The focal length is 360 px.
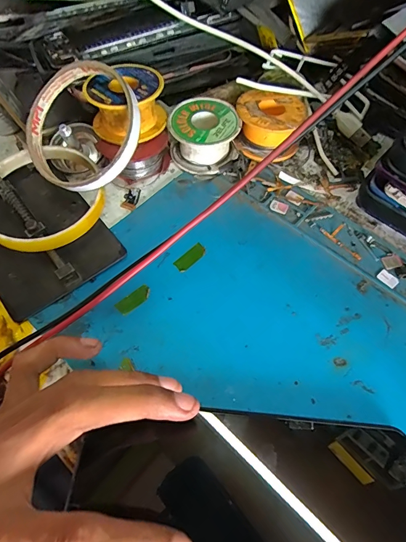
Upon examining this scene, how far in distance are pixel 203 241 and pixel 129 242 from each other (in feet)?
0.16

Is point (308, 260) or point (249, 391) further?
point (308, 260)

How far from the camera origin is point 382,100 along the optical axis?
0.962ft

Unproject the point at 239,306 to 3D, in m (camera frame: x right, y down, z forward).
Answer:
(0.022, 0.022, 0.224)

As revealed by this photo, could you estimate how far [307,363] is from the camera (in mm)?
209

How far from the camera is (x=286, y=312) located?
22.4 cm

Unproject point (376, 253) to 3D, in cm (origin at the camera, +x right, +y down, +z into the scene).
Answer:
(11.7, -1.2, 24.6)

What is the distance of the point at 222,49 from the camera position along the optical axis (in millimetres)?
308

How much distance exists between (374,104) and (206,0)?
0.508ft

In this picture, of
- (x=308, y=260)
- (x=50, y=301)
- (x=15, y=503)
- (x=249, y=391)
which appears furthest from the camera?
(x=308, y=260)

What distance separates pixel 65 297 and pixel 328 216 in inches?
7.37

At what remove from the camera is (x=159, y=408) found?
147 millimetres

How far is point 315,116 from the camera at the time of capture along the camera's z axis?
7.61 inches

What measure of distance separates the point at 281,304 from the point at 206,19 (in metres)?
0.23

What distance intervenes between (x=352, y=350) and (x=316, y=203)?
11.0 centimetres

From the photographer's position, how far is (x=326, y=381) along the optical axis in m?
0.20

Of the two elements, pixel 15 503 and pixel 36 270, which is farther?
pixel 36 270

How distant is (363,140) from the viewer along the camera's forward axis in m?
0.29

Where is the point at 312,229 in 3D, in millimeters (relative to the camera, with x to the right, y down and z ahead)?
(77, -29, 256)

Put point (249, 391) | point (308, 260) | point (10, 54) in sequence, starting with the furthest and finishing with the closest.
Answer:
point (10, 54)
point (308, 260)
point (249, 391)

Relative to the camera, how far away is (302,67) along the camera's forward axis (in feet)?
1.01

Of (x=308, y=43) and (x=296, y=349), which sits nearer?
(x=296, y=349)

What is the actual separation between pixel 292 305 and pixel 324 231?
64 mm
